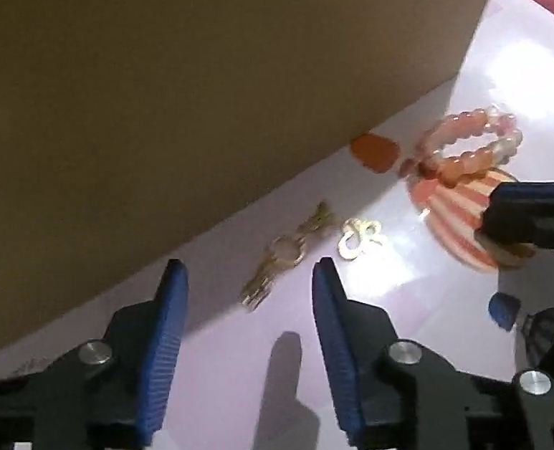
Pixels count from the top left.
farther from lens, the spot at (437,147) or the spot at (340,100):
the spot at (437,147)
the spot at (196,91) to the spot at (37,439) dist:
8.0 centimetres
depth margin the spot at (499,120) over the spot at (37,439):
13.9 centimetres
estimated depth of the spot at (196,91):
9.7 centimetres
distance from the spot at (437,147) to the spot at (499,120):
4.5 centimetres
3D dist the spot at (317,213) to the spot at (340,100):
4.3 centimetres
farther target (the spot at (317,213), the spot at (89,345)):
the spot at (317,213)
